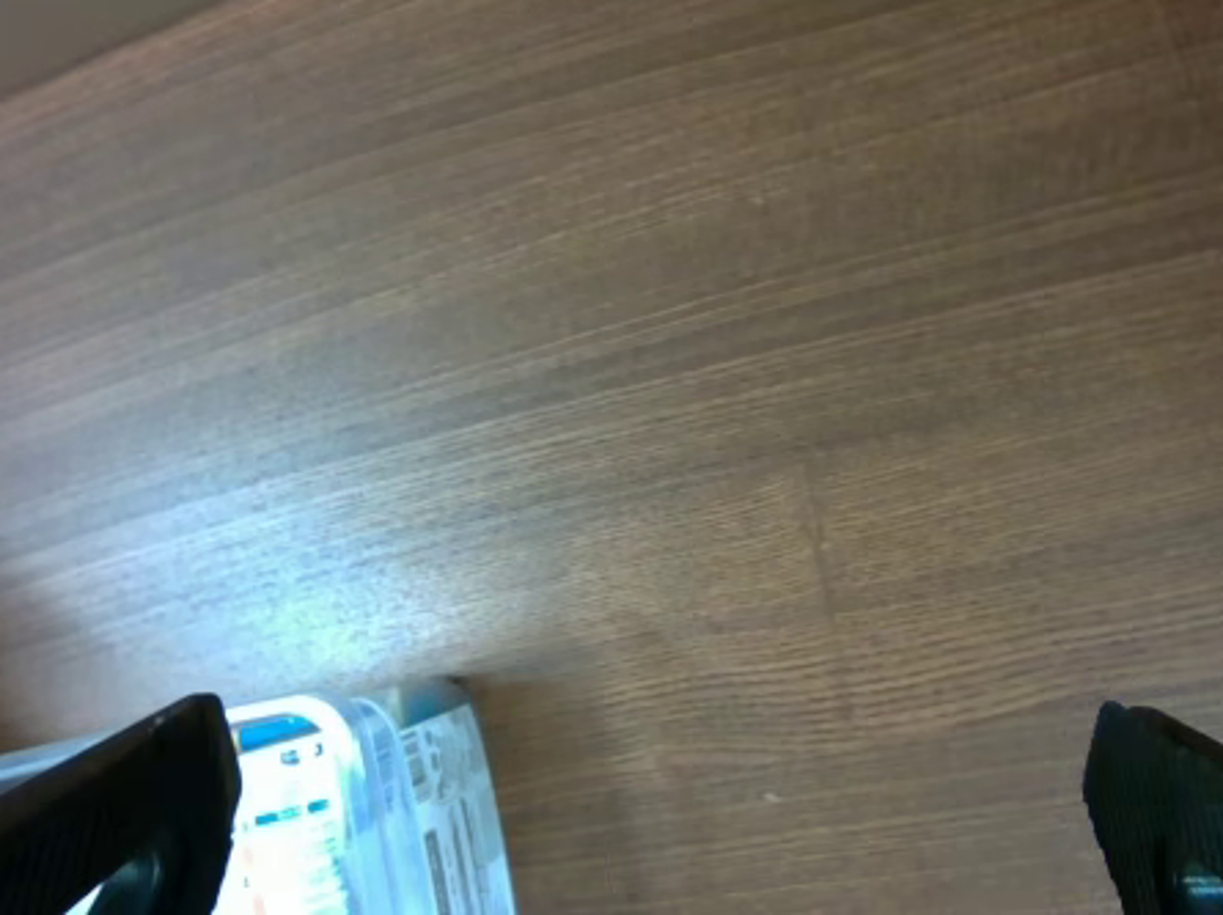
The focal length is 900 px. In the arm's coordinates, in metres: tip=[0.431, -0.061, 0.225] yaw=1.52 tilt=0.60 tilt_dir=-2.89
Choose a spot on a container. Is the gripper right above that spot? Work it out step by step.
Container: pixel (366, 814)
Where the gripper would land: (814, 607)
Gap right in the image ≈ -0.132 m
Gap up in the image ≈ -0.062 m
Image right, in the arm's axes = (cos(yaw), sin(yaw)) = (cos(1.52), sin(1.52)) = (0.051, 0.999)
Image up, in the arm's axes = (-sin(yaw), cos(yaw)) = (-0.999, 0.051)
Move = gap right × image right + gap up × image up = -0.132 × (0.051, 0.999) + (-0.062) × (-0.999, 0.051) = (0.055, -0.135) m
Goal = tip + move = (0.431, -0.061) + (0.055, -0.135) = (0.486, -0.196) m
Distance to move = √(0.055² + (-0.135)²) = 0.146 m
Lined up (within 0.02 m)? 0.146 ≥ 0.02, so no
